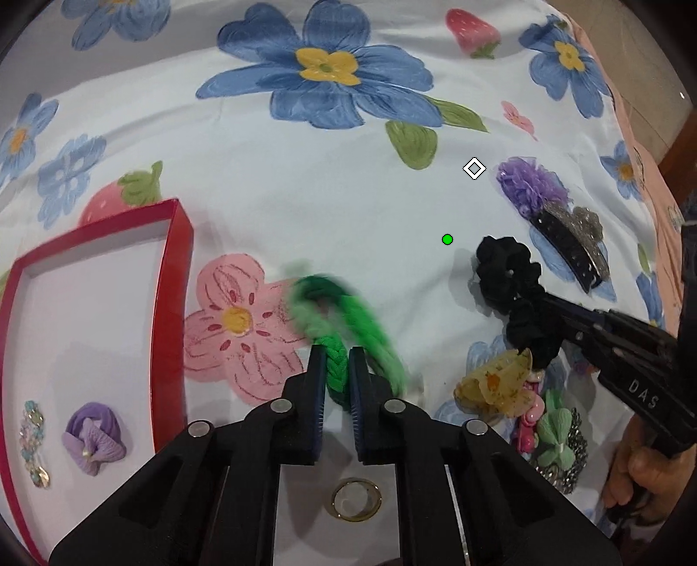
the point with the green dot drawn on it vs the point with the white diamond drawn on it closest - the point with the green dot drawn on it
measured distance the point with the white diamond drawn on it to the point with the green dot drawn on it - 10.5 cm
